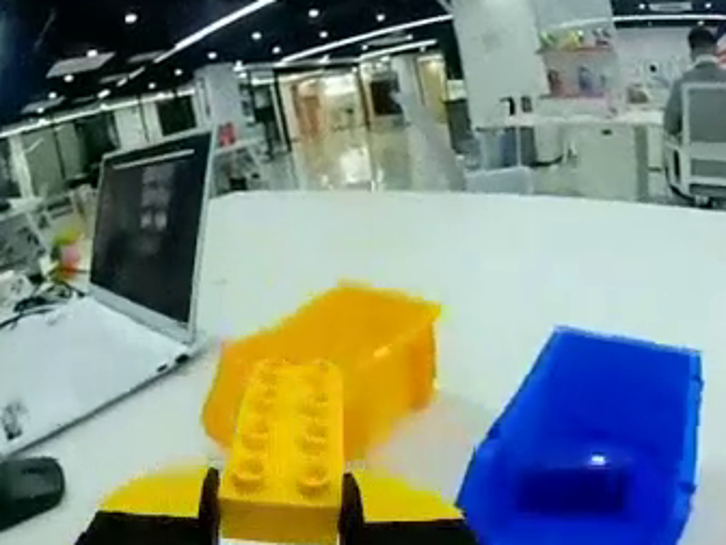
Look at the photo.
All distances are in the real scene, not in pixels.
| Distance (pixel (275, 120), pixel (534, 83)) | 288.9 cm |
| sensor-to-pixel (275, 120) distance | 487.5 cm |
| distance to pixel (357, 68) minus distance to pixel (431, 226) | 397.9 cm |
